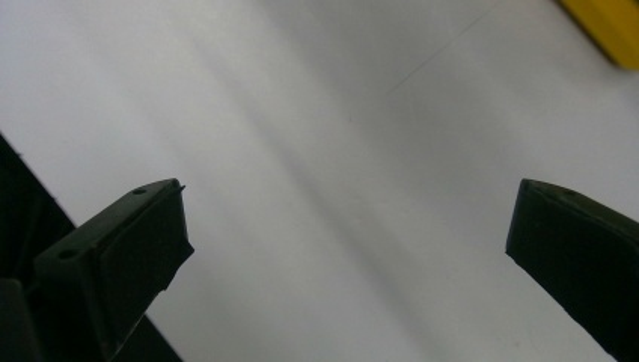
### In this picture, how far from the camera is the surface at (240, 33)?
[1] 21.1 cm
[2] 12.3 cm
1

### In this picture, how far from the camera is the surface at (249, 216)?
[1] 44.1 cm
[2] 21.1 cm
2

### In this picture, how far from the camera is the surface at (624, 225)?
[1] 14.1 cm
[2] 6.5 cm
2

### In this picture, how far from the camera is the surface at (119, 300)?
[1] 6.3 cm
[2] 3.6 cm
1

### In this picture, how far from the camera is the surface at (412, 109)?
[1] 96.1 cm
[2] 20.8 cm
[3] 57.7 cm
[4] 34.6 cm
2

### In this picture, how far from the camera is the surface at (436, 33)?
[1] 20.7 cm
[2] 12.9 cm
1

